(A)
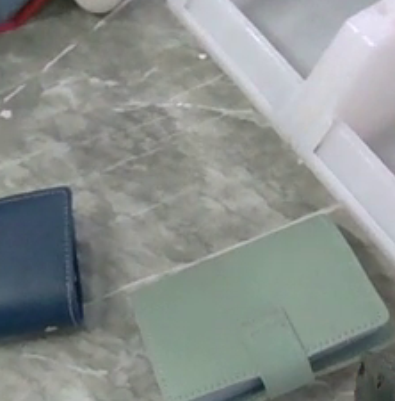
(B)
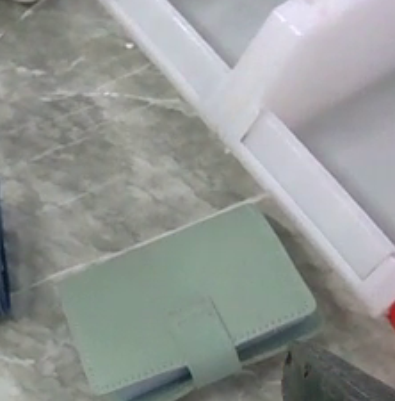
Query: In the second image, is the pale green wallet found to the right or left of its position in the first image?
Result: left
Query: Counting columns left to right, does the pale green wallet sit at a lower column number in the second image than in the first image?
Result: yes
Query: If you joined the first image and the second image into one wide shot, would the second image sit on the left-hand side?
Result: no
